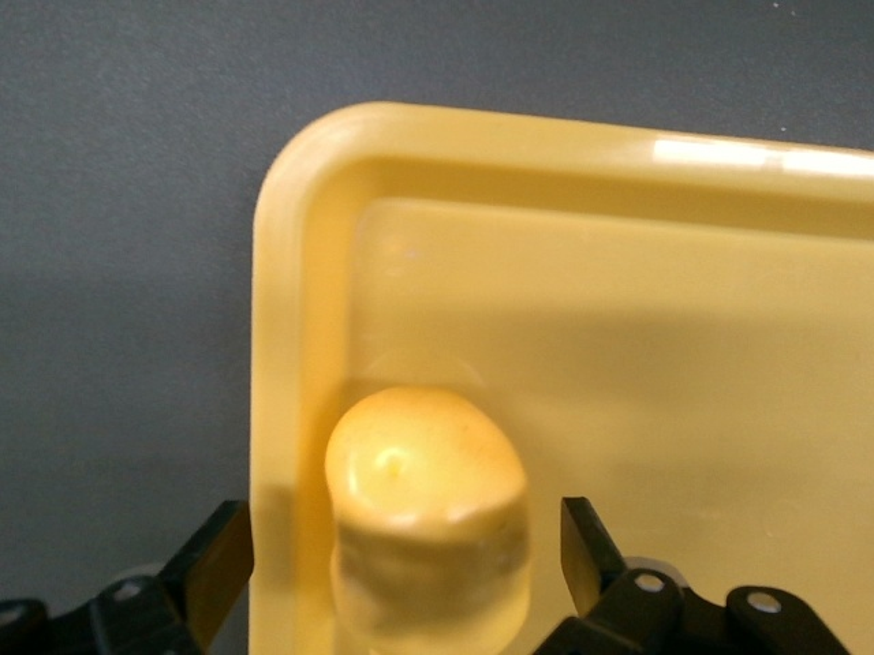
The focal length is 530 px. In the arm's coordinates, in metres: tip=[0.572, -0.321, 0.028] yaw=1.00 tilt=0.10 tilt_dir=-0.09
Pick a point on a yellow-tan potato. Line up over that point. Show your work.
Yellow-tan potato: pixel (425, 505)
Spot straight below the gripper: (408, 533)
Error right in the image ~ 0.005 m
Error up in the image ~ 0.016 m
Image right, in the arm's axes = (cos(yaw), sin(yaw)) = (cos(1.00), sin(1.00)) = (0.540, 0.841)
Image up, in the arm's axes = (-sin(yaw), cos(yaw)) = (-0.841, 0.540)
Move = error right * image right + error up * image up = 0.005 * (0.540, 0.841) + 0.016 * (-0.841, 0.540) = (-0.011, 0.013) m
New position = tip + move = (0.572, -0.321) + (-0.011, 0.013) = (0.561, -0.308) m
Length of the move = sqrt((-0.011)**2 + 0.013**2) = 0.017 m
Already lined up (within 0.02 m)? 0.017 < 0.02, so yes
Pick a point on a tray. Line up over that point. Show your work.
Tray: pixel (628, 340)
Spot straight below the gripper: (408, 533)
Error right in the image ~ 0.080 m
Error up in the image ~ 0.053 m
Image right, in the arm's axes = (cos(yaw), sin(yaw)) = (cos(1.00), sin(1.00)) = (0.540, 0.841)
Image up, in the arm's axes = (-sin(yaw), cos(yaw)) = (-0.841, 0.540)
Move = error right * image right + error up * image up = 0.080 * (0.540, 0.841) + 0.053 * (-0.841, 0.540) = (-0.001, 0.096) m
New position = tip + move = (0.572, -0.321) + (-0.001, 0.096) = (0.571, -0.225) m
Length of the move = sqrt((-0.001)**2 + 0.096**2) = 0.096 m
Already lined up (within 0.02 m)? 0.096 >= 0.02, so no
